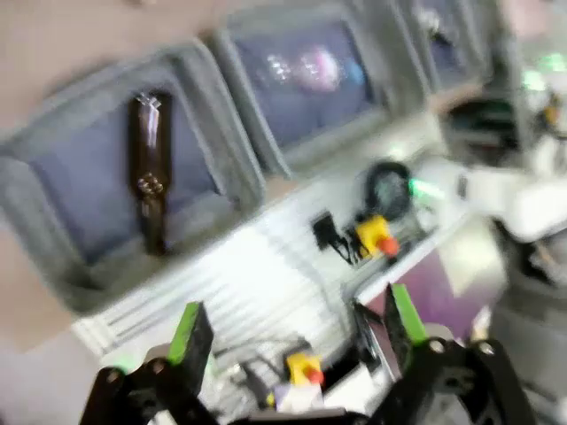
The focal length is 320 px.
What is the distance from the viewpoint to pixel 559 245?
1.674m

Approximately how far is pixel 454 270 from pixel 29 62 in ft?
3.665

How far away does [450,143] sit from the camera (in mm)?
2034

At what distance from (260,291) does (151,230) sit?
0.357m

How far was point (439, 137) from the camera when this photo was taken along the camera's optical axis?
882 millimetres

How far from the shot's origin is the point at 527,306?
2.618m

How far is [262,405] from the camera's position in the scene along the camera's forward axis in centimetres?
71.6

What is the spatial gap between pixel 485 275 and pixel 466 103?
1643 millimetres

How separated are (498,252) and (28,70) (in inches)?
53.21

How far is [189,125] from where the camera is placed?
0.393m

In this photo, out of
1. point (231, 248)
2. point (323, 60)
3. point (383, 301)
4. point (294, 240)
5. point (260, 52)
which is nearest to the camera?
point (260, 52)

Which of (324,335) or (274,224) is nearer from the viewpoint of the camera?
(274,224)

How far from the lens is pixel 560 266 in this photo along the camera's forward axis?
1.677 m

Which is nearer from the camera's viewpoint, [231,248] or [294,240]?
[231,248]

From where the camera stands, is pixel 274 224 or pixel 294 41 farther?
pixel 274 224

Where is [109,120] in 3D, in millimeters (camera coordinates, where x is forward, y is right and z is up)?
(337, -213, 117)

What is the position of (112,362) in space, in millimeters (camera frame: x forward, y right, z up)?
(529, -344, -288)

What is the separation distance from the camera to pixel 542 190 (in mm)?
545

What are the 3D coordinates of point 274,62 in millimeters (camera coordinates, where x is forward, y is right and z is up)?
(426, -15, 224)

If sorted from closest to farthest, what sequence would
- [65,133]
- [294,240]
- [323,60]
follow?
1. [65,133]
2. [323,60]
3. [294,240]

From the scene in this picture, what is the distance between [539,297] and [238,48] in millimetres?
3721

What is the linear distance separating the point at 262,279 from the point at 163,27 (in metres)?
0.511

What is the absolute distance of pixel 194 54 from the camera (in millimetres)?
314
